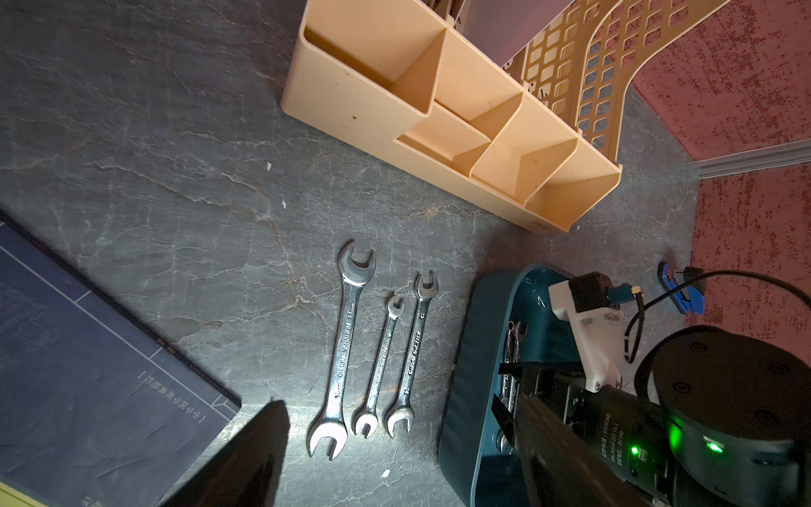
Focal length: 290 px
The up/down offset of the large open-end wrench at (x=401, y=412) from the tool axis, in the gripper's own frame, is 16.7 centimetres down.
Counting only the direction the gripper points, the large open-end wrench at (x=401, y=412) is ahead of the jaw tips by 11.8 centimetres.
